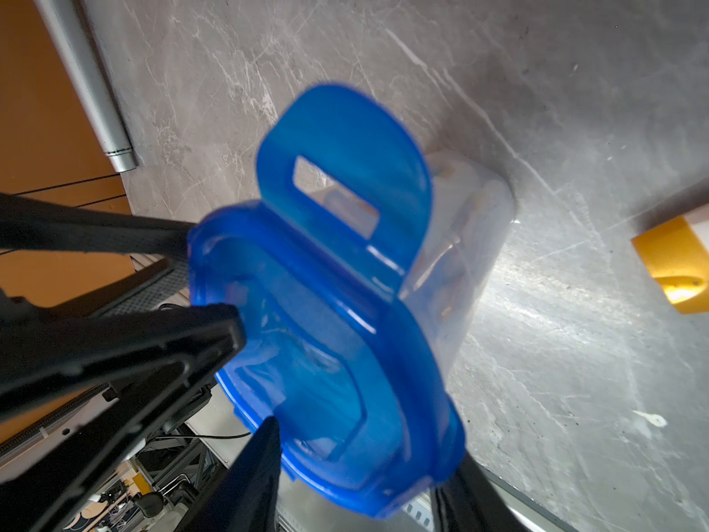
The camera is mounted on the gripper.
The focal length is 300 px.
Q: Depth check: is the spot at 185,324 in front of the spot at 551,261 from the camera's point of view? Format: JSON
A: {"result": true}
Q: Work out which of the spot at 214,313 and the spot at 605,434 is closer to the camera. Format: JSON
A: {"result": "spot at 214,313"}
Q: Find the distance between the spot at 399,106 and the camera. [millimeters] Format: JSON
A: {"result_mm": 178}
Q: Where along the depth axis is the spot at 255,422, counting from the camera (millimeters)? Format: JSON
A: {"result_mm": 99}
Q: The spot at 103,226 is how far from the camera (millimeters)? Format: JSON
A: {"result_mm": 80}
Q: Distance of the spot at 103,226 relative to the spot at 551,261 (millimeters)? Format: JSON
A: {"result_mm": 197}
